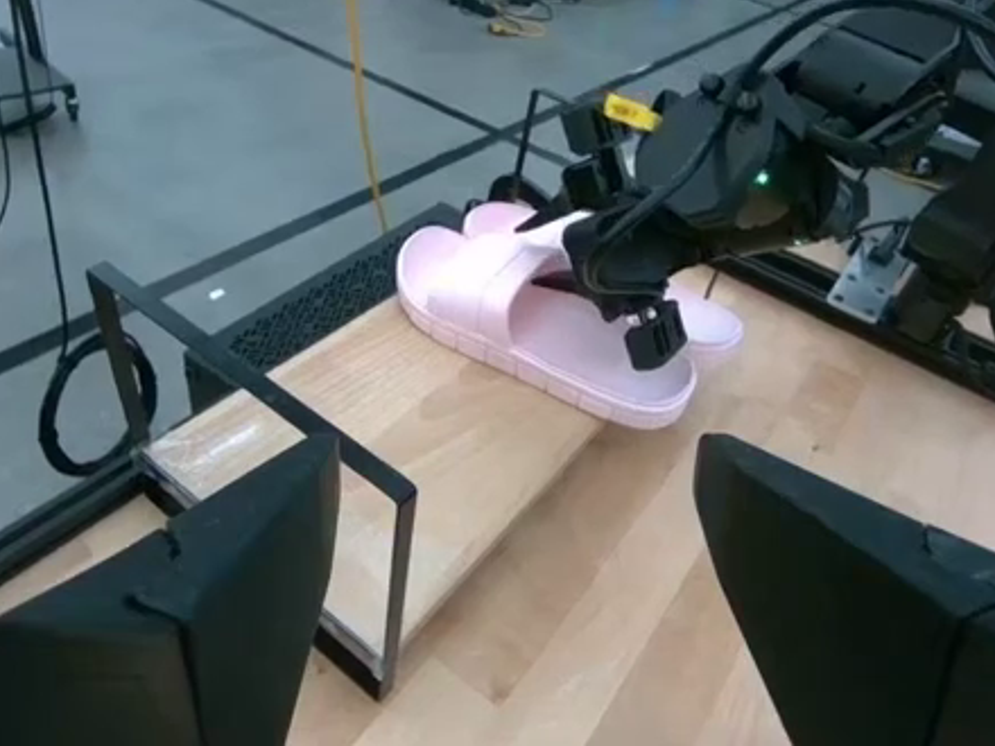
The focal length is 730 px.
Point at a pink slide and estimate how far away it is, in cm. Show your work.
Pixel: (523, 326)
Opposite edges: (410, 239), (694, 373)
Size in the image = sqrt((694 - 410)^2 + (373 - 239)^2) = 314 px
Actual size ≈ 24.0 cm
Distance = focal length * actual size / size in the image = 730 * 24.0 / 314 = 55.8 cm
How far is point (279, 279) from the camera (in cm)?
204.7
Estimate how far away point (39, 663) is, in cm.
4.1
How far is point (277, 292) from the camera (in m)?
2.00
